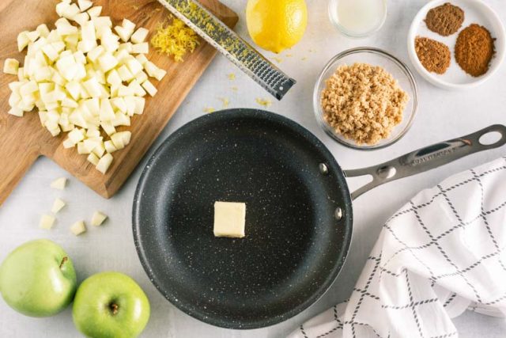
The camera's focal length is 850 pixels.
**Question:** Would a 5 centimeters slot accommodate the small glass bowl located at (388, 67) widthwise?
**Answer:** no

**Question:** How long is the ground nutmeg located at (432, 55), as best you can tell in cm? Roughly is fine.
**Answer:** Best guess, 5 centimeters.

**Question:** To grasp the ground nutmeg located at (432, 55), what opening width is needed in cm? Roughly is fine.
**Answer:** Approximately 3 centimeters.

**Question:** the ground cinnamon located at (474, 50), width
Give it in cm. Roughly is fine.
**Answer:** Close to 4 centimeters.

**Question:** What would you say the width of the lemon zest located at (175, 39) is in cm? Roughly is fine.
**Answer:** About 5 centimeters across.

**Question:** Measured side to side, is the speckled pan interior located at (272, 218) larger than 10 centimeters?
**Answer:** yes

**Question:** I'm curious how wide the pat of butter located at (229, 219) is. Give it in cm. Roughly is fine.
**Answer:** I'd say 3 centimeters.

